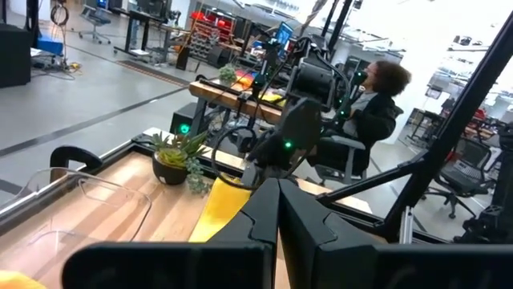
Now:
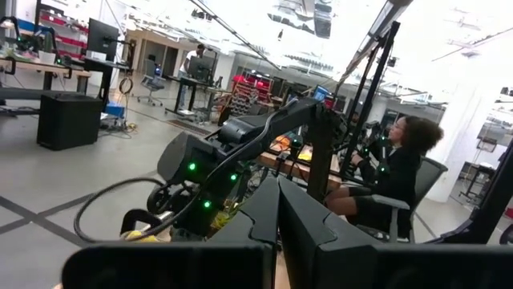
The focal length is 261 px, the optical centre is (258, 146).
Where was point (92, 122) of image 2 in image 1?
[21, 59]
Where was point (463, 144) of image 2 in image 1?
[414, 91]
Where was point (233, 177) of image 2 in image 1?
moved
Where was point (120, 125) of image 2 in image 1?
[59, 64]
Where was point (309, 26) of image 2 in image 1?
out of view
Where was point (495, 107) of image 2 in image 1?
[446, 55]
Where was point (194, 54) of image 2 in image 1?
out of view
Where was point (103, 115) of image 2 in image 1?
[34, 51]
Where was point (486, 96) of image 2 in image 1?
[439, 44]
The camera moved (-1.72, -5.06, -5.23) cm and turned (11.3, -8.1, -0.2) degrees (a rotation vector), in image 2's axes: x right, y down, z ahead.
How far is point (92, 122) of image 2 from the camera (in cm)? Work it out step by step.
In image 1: (21, 59)
Lens distortion: small
Without the rotation = (21, 59) rotated by (-11.3, 8.1, 0.2) degrees = (89, 119)
Disparity in x = 89 - 92 = -3 px, too small to triangulate
Depth: about 316.2 cm
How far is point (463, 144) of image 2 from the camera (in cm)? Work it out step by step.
In image 1: (414, 91)
Lens distortion: small
Without the rotation = (414, 91) rotated by (-11.3, 8.1, 0.2) degrees = (465, 141)
Disparity in y = 141 - 144 = -3 px, too small to triangulate
Depth: about 425.2 cm
